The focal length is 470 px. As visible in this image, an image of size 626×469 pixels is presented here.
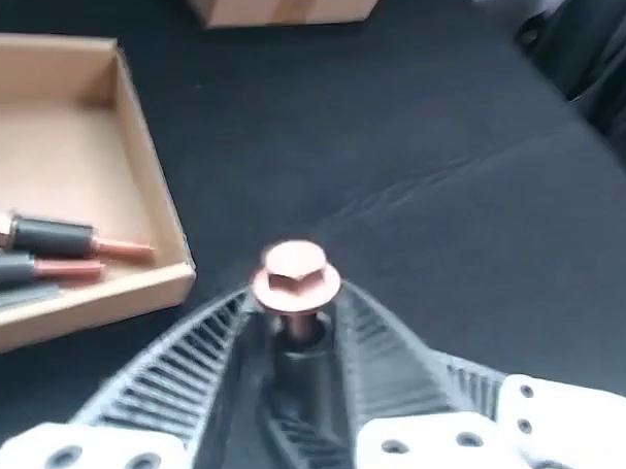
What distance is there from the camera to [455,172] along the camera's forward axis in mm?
409

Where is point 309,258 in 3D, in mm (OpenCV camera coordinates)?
(-1, 6, 117)

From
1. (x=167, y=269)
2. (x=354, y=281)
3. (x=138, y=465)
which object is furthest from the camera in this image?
(x=354, y=281)

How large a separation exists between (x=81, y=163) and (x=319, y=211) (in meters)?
0.15

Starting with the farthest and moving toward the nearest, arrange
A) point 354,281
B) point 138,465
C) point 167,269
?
point 354,281 → point 167,269 → point 138,465

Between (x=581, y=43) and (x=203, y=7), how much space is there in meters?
0.73

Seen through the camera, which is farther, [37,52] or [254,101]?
[254,101]

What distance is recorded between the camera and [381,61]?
1.483 ft

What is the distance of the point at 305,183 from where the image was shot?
0.33 m

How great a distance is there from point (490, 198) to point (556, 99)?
0.762ft

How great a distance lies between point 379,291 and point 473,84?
30.1cm

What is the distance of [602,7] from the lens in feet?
2.54

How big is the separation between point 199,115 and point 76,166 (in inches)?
3.70

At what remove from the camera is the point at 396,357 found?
92 millimetres

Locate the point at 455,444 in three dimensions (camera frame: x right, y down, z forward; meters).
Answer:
(0.021, 0.031, 0.071)

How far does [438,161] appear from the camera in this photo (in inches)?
16.07

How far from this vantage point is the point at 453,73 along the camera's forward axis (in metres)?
0.49

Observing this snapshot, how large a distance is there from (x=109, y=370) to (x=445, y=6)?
54.8 cm

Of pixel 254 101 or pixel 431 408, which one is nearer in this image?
pixel 431 408

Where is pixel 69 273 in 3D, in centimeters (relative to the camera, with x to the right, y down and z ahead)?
(-11.4, 1.8, 22.0)

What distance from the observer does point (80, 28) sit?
314 millimetres

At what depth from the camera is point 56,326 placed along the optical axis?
0.654 ft

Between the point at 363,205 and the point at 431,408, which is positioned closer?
the point at 431,408
